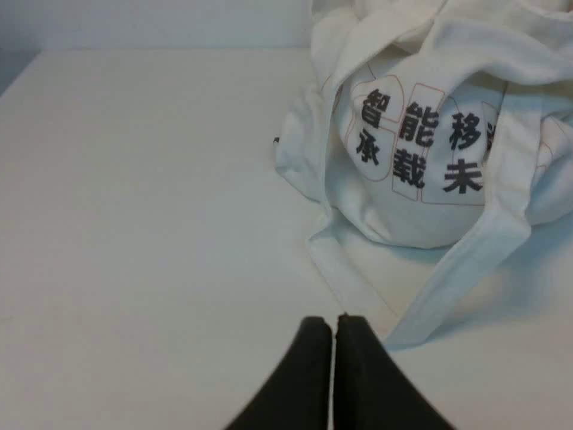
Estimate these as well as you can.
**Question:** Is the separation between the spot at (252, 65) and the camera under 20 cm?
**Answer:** No.

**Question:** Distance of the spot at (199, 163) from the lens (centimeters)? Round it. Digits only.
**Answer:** 41

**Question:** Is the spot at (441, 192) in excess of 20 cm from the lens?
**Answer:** Yes.

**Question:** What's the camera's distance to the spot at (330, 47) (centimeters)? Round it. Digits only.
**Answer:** 31

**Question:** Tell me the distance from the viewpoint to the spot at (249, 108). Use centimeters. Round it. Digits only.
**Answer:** 47

